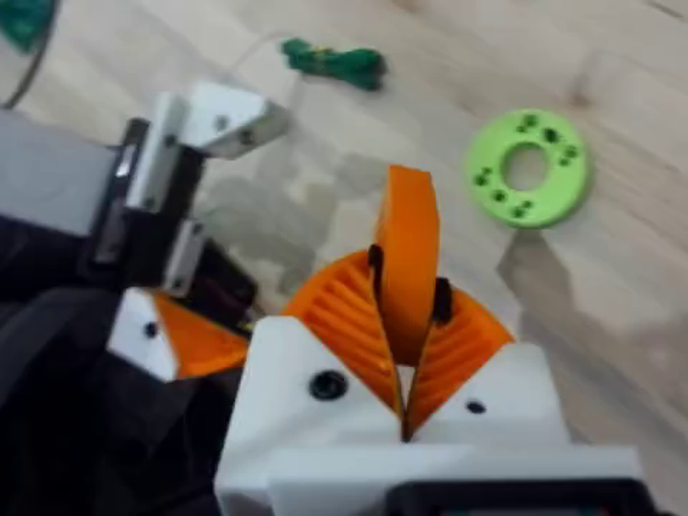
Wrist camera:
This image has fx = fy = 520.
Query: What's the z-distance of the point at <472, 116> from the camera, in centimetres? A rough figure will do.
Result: It's about 42 cm away.
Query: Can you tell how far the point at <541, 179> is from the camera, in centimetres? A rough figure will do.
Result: 38 cm from the camera.
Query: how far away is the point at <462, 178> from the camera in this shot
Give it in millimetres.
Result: The camera is 418 mm from the point at <462, 178>.
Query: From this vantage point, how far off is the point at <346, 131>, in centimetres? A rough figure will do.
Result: Looks like 47 cm.
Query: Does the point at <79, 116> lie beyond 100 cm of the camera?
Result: Nope
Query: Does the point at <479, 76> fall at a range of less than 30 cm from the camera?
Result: Nope
